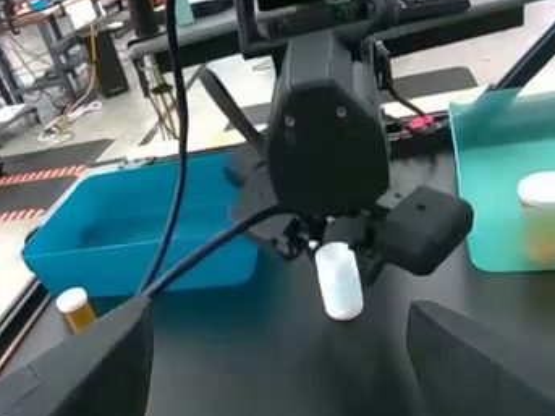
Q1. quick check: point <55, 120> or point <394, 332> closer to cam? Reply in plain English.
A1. Point <394, 332>, I think.

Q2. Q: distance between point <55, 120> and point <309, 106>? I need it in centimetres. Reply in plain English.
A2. Somewhere around 451.7 cm.

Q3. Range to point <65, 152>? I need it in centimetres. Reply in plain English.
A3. Its depth is about 355.9 cm.

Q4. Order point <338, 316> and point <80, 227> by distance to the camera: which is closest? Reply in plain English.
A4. Point <338, 316>, by the look of it.

